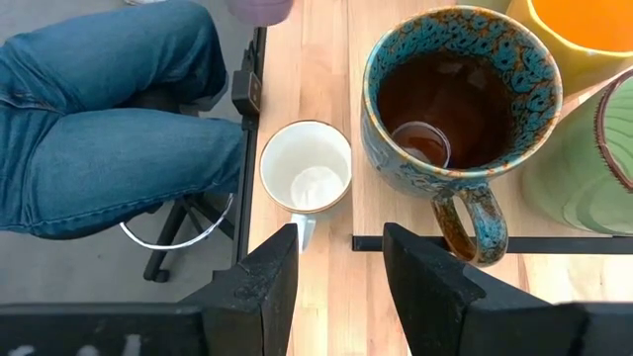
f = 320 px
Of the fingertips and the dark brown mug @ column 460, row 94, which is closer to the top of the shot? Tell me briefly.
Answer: The dark brown mug @ column 460, row 94 is nearer the top of the shot than the fingertips.
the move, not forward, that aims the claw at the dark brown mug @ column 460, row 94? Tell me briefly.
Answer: About 9.1 cm to the right and 3.3 cm up.
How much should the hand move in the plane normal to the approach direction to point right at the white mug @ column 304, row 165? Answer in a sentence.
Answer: The in-plane displacement from the gripper axis to the white mug @ column 304, row 165 amounts to 2.1 cm to the left and 4.3 cm down.
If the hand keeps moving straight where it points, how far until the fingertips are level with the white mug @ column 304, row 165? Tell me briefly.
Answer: Something like 20.5 cm.
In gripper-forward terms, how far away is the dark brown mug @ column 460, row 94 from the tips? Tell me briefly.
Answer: 13.3 cm ahead.
